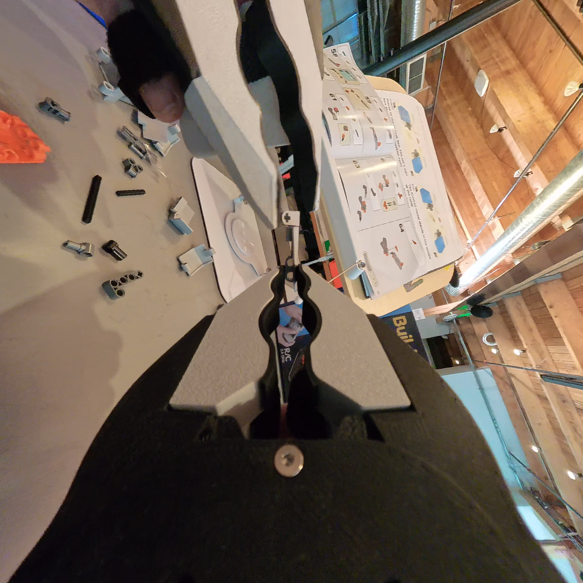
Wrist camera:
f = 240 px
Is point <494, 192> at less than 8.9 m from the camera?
yep

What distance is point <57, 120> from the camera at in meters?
0.185 m

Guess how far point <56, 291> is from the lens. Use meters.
0.155 m

